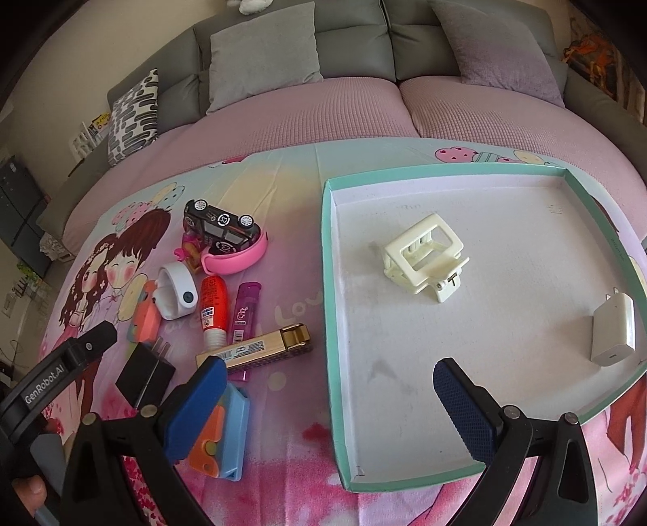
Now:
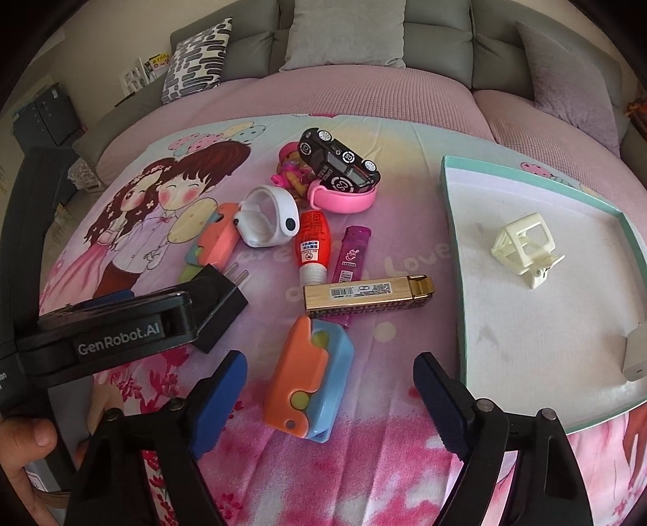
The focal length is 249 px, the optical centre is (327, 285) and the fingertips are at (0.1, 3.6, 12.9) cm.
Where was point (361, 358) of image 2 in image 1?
[259, 407]
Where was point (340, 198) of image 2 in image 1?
[224, 261]
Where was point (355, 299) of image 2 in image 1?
[235, 360]
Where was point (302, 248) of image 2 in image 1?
[202, 316]
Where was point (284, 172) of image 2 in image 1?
[184, 243]
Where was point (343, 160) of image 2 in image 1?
[219, 225]
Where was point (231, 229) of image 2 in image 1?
[154, 306]
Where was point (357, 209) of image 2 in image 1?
[244, 266]
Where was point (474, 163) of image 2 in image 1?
[366, 176]
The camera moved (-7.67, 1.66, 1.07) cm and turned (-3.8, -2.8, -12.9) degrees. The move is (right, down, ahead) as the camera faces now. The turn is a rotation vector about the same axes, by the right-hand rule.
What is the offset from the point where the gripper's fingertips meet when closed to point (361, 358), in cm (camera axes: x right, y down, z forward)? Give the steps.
In image 1: (259, 407)
Lens distortion: too large to triangulate
Depth ≈ 14.8 cm
Right of the camera = (x - centre x) * depth / focal length = (361 - 327) * 14.8 / 249 = 2.0 cm
Down from the camera = (y - centre y) * depth / focal length = (358 - 285) * 14.8 / 249 = 4.3 cm
Offset = (right, down, depth) - fingertips = (2.0, 4.3, 14.8) - (0.1, 3.6, 12.9) = (1.9, 0.7, 1.9) cm
Would closing now pinch that exact spot? no
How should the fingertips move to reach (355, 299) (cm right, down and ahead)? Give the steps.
In image 1: (235, 360)
Lens distortion: too large to triangulate
Depth ≈ 14.1 cm
Right of the camera = (x - centre x) * depth / focal length = (355 - 327) * 14.1 / 249 = 1.6 cm
Down from the camera = (y - centre y) * depth / focal length = (299 - 285) * 14.1 / 249 = 0.8 cm
Offset = (right, down, depth) - fingertips = (1.6, 0.8, 14.1) - (0.1, 3.6, 12.9) = (1.5, -2.8, 1.2) cm
Would closing now pinch that exact spot? no
